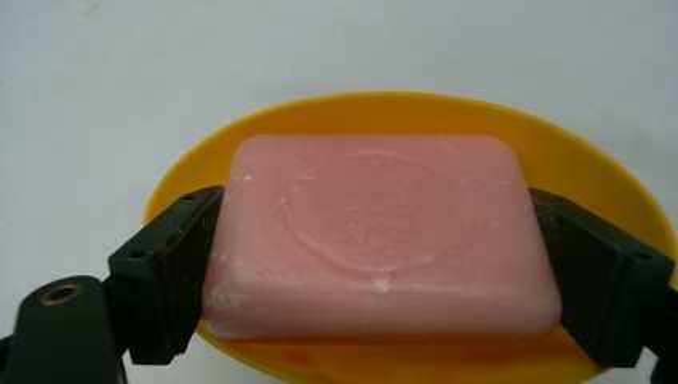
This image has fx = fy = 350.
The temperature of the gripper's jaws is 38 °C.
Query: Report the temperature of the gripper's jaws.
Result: 38 °C
Query: If you stretched a string from the pink soap bar at column 384, row 232 straight to the yellow dish at column 590, row 184, how long would it be in cm? No need to be exact. Use a full sentence.
Result: From the pink soap bar at column 384, row 232 to the yellow dish at column 590, row 184 it is 6 cm.
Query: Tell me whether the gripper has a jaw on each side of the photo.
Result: Yes, one on each side.
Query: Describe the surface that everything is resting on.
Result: It is a plain, pale whitish-grey surface.
Query: In this picture, how far from the camera is the yellow dish at column 590, row 184 in cm? No need to be exact. Use a full sentence.
Result: The yellow dish at column 590, row 184 sits 9 cm from the camera.
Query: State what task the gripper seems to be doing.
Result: It seems to be picking up a pink bar of soap from a yellow dish, or placing it there.
Query: Camera-to-pink soap bar at column 384, row 232 range in cm? No need to be exact. Use a full sentence.
Result: The pink soap bar at column 384, row 232 has a depth from the camera of 7 cm.
Query: What's the camera's distance to the surface at column 416, row 319 in cm? No need to be exact. Use a full sentence.
Result: In camera coordinates, the surface at column 416, row 319 has a depth of 7 cm.
